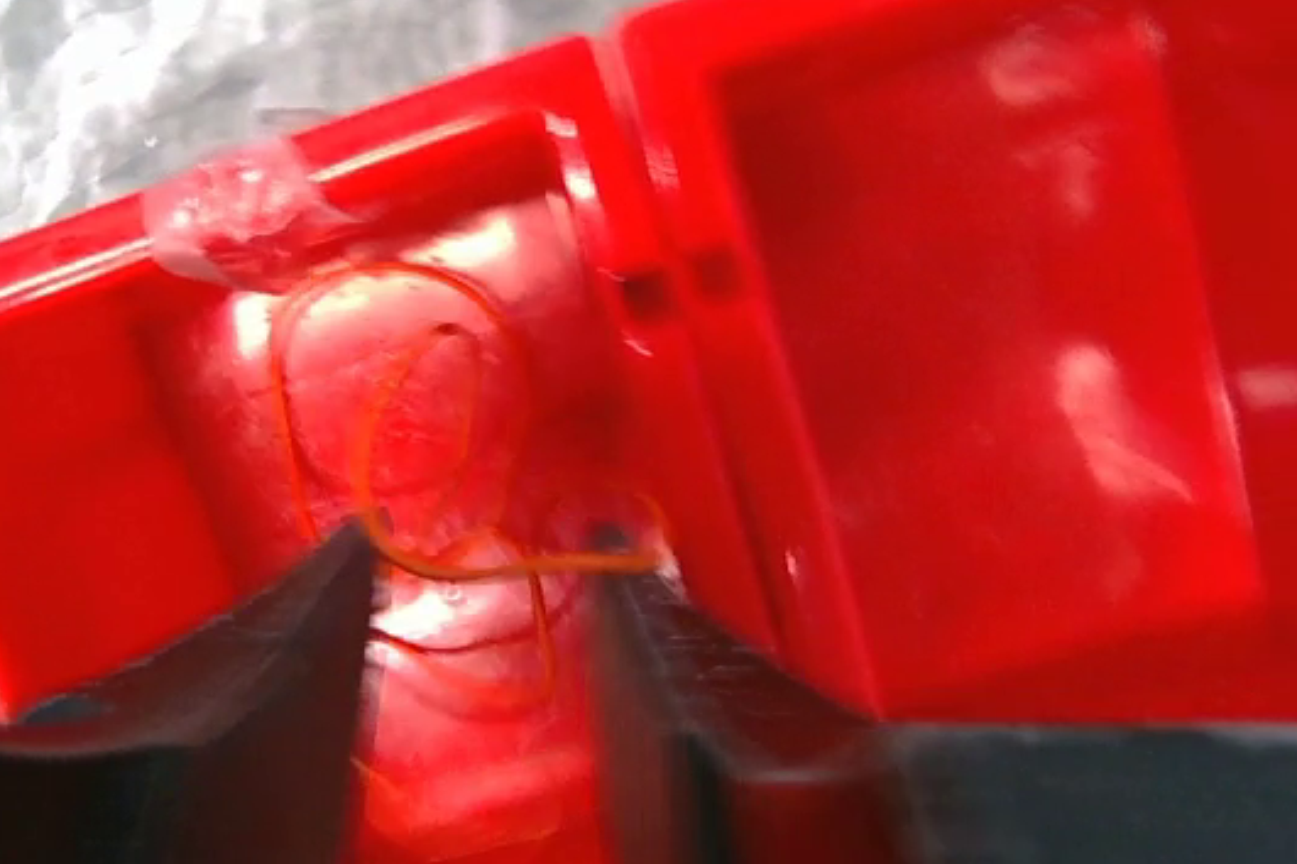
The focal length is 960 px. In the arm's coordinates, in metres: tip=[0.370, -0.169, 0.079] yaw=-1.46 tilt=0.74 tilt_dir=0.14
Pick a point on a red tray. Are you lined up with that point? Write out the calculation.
Red tray: at (909, 265)
Going straight down, the gripper lands at: (506, 467)
Gap right in the picture: about 0.082 m
Gap up in the picture: about 0.044 m
Picture right, in the arm's axes = (cos(yaw), sin(yaw)) = (cos(-1.46), sin(-1.46)) = (0.111, -0.994)
Picture up, in the arm's axes = (-sin(yaw), cos(yaw)) = (0.994, 0.111)
Move = gap right * picture right + gap up * picture up = 0.082 * (0.111, -0.994) + 0.044 * (0.994, 0.111) = (0.053, -0.077) m
New position = tip + move = (0.370, -0.169) + (0.053, -0.077) = (0.423, -0.246) m
Length of the move = sqrt(0.053^2 + (-0.077)^2) = 0.093 m
Lined up (within 0.02 m)? 0.093 >= 0.02, so no
